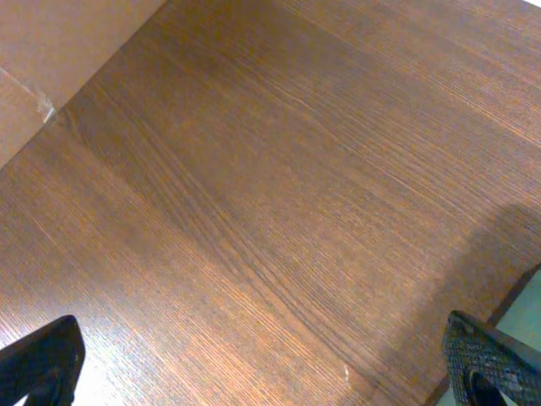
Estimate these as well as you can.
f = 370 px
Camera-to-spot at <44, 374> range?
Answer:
3.1 inches.
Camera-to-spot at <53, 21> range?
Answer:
15.4 inches.
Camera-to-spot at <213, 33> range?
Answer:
17.7 inches.
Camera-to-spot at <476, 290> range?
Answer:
12.5 inches.
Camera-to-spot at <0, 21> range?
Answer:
14.0 inches.
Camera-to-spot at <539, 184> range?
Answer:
13.3 inches.
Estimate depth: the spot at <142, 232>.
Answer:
14.9 inches.
